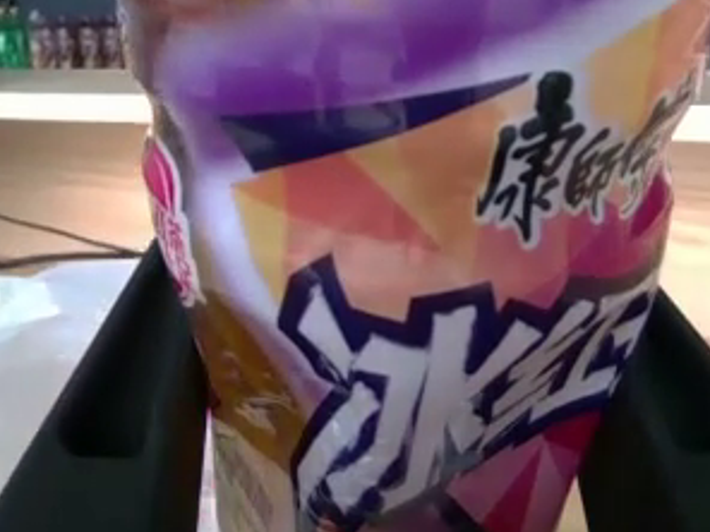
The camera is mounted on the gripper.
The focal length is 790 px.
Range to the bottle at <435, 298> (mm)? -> 72 mm
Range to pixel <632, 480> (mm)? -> 85 mm
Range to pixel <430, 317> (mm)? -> 73 mm
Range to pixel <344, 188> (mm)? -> 66 mm
